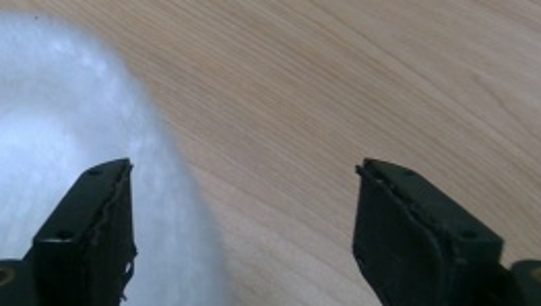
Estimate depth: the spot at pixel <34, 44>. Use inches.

The z-distance from the camera to the spot at pixel <34, 44> is 6.9 in.

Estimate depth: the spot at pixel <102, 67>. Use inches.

The z-distance from the camera to the spot at pixel <102, 67> is 7.1 in.

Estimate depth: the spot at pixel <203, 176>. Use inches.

The z-distance from the camera to the spot at pixel <203, 176> is 6.8 in.

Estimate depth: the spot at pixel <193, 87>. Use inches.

The z-distance from the camera to the spot at pixel <193, 87> is 7.3 in.

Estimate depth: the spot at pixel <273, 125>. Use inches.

The z-distance from the camera to the spot at pixel <273, 125> is 7.3 in.

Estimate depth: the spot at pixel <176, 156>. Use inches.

The z-distance from the camera to the spot at pixel <176, 156> is 6.9 in.

